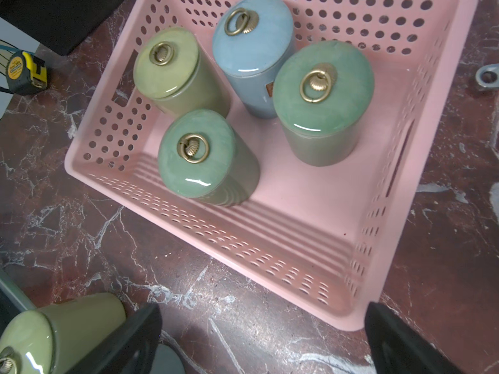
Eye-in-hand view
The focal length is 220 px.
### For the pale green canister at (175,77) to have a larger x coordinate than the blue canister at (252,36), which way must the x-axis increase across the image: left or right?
Left.

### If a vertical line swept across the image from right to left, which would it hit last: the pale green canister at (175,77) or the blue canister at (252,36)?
The pale green canister.

